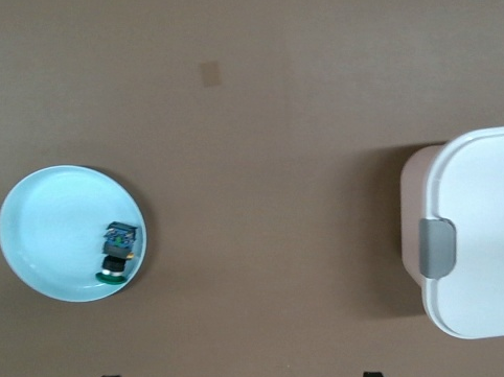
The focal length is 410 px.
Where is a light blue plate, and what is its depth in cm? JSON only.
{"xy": [54, 217], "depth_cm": 53.2}
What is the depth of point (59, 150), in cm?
51.4
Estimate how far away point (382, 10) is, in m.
0.506
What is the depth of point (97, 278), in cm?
53.4
